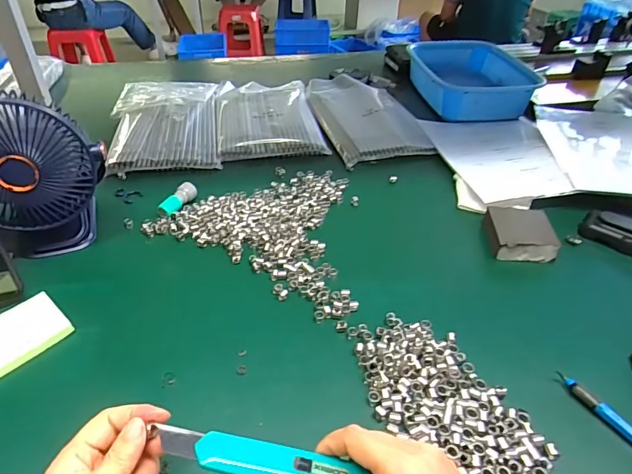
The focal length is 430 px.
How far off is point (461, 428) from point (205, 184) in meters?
0.469

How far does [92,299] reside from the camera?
456 mm

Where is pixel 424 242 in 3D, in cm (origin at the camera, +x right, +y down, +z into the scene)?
(14.4, 0.7, 58.1)

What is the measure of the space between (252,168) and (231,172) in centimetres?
3.4

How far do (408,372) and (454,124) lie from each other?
60.9 cm

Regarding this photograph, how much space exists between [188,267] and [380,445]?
32.0cm

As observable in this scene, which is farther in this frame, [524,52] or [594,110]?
[524,52]

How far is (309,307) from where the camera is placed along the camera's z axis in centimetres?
45.9

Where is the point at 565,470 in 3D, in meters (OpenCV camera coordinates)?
(0.218, 0.204, 0.388)

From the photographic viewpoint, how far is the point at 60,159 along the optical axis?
472mm

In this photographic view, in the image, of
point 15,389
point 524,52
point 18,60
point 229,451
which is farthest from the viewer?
point 524,52

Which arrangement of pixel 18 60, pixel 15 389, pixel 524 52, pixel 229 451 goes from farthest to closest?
1. pixel 524 52
2. pixel 18 60
3. pixel 15 389
4. pixel 229 451

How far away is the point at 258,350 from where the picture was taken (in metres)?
0.415

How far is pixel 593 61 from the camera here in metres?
1.000

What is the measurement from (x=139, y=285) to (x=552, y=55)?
1147 mm

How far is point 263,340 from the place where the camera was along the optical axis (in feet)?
1.395

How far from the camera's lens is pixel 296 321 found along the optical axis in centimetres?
44.6

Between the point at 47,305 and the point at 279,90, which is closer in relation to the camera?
the point at 47,305

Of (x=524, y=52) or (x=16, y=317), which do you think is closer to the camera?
(x=16, y=317)

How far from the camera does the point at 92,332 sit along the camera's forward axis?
16.60 inches

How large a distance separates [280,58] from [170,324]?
0.923 metres

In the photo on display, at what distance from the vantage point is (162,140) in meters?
0.721

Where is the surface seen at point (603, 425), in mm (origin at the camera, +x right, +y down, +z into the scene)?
(239, 157, 372)
